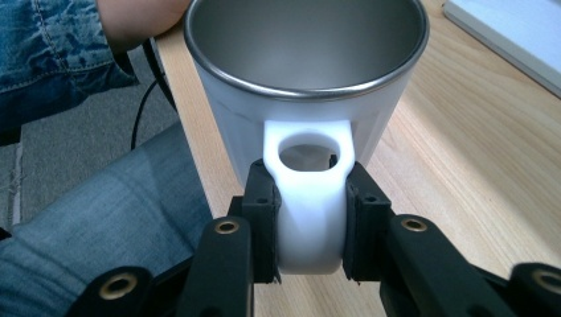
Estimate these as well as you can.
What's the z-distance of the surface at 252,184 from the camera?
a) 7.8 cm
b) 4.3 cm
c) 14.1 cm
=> a
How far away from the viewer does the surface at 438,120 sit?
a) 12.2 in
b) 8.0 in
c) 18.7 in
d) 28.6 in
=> b
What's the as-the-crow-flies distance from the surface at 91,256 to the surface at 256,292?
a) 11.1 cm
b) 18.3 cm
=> b
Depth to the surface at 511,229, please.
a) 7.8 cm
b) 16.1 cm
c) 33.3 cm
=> b
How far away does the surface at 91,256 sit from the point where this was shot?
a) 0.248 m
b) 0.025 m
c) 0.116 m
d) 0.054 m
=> a
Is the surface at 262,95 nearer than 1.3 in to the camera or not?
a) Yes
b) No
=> b
